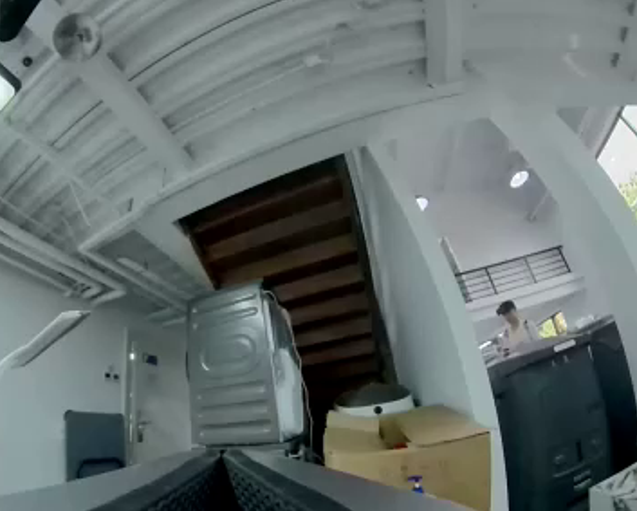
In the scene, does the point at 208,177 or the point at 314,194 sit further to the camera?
the point at 314,194

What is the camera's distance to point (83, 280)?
5.651 ft

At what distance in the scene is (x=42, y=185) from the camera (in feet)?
4.26

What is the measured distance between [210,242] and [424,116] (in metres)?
1.74

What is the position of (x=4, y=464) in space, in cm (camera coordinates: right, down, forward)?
(-195.4, 130.6, 64.6)

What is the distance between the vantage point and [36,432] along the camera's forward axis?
0.99m

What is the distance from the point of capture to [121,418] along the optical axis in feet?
5.47

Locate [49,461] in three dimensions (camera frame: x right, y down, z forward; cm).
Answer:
(-187.5, 146.2, 96.9)

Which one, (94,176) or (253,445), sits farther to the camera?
(94,176)

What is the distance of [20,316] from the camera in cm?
125.5

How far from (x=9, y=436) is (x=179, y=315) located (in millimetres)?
2233

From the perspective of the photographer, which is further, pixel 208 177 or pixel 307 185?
pixel 307 185

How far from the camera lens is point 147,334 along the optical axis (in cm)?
263.5

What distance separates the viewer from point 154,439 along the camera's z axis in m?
2.05

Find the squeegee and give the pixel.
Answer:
[29,351]

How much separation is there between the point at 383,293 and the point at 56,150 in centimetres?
280.0

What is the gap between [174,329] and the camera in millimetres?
3145

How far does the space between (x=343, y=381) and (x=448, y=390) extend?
181.7 cm
